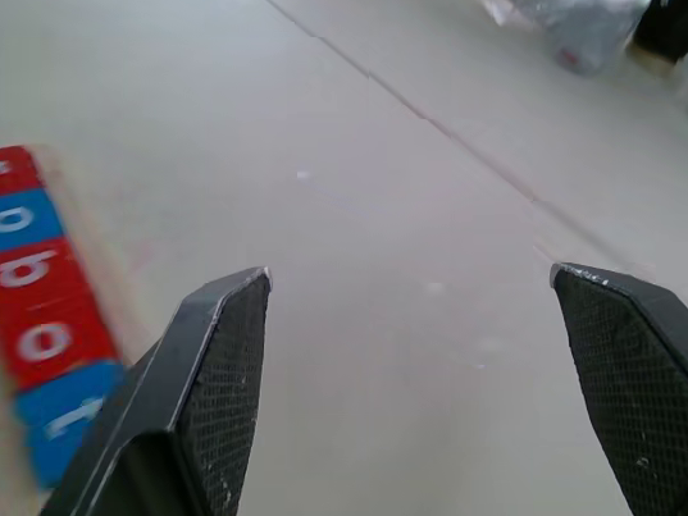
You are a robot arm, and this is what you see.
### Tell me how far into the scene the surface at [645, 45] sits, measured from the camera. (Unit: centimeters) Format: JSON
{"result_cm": 42.7}

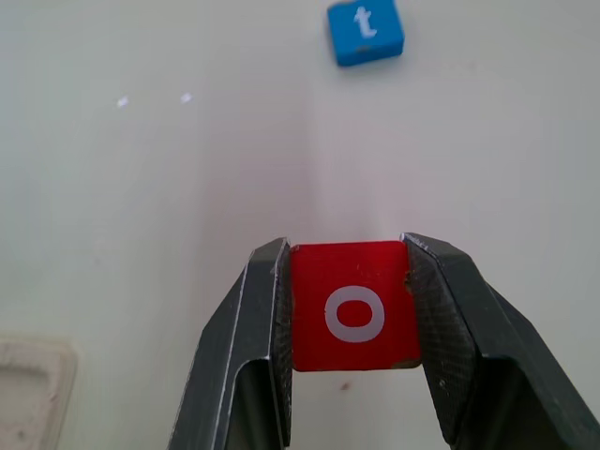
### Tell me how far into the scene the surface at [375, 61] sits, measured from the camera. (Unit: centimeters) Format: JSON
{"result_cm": 16.9}

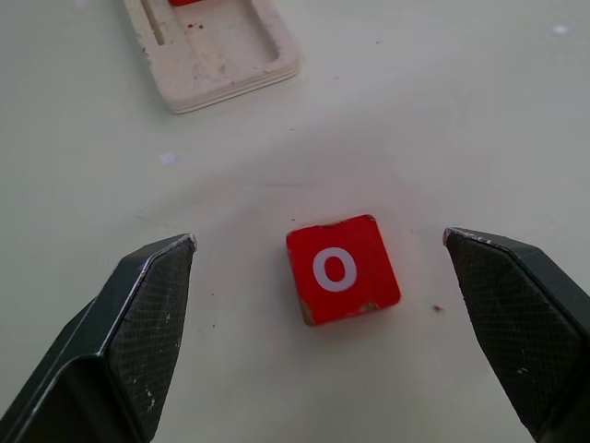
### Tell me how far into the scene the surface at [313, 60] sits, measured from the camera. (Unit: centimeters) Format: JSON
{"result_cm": 16.0}

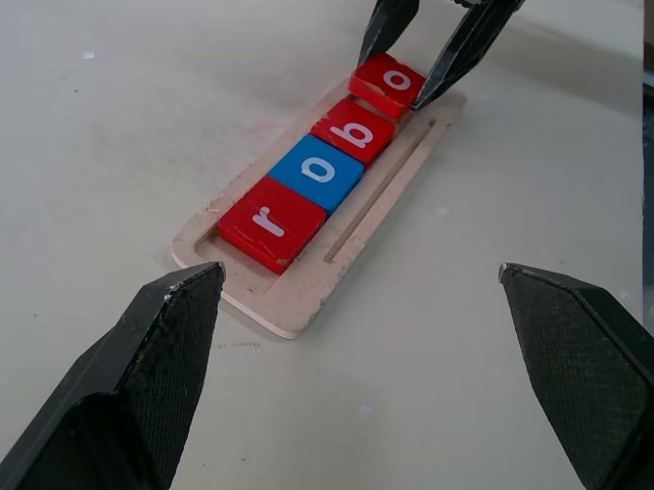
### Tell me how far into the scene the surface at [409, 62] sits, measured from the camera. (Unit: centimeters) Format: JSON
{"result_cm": 24.3}

